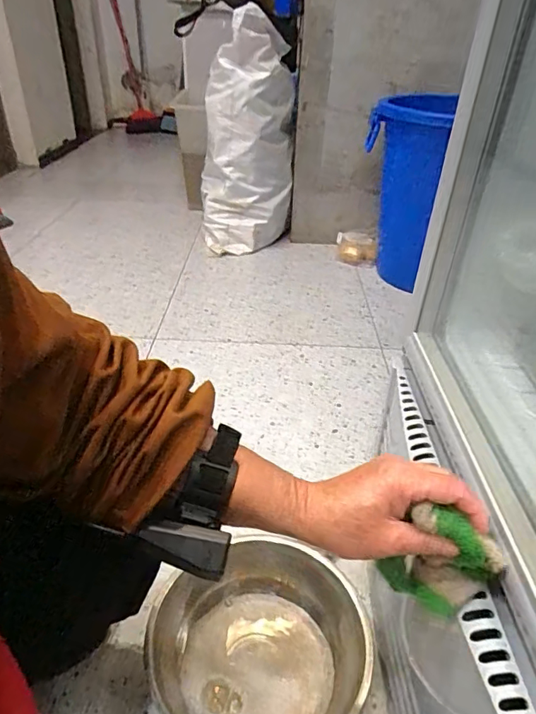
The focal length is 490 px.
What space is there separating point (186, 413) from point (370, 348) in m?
0.959

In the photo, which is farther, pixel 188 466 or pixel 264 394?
pixel 264 394

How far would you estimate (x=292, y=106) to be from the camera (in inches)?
67.27

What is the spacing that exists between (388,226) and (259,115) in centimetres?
57.1

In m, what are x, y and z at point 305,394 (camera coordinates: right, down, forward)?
(0.084, 0.082, 1.072)

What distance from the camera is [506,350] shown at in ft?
1.924

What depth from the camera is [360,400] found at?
3.480 ft

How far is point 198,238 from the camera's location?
71.01 inches

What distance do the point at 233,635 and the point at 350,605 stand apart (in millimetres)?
161

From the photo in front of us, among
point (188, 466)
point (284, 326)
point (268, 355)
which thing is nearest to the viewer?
point (188, 466)

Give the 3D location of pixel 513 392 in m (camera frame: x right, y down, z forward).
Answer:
(0.266, 0.038, 0.527)

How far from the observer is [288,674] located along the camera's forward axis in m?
0.585

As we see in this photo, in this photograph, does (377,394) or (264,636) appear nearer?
(264,636)

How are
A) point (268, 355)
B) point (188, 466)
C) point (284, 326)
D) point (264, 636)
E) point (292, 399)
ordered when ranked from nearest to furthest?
point (188, 466)
point (264, 636)
point (292, 399)
point (268, 355)
point (284, 326)

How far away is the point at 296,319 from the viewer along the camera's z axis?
1363 mm

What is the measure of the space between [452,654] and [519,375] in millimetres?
361

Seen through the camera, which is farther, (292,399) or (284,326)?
(284,326)

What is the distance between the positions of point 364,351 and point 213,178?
2.963 ft

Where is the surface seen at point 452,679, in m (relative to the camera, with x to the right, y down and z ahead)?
(0.227, 0.396, 0.585)

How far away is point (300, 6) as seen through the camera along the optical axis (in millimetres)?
1721

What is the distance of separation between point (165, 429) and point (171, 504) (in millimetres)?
62

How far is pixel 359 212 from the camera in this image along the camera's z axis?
1.778m

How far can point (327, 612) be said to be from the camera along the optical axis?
600 millimetres
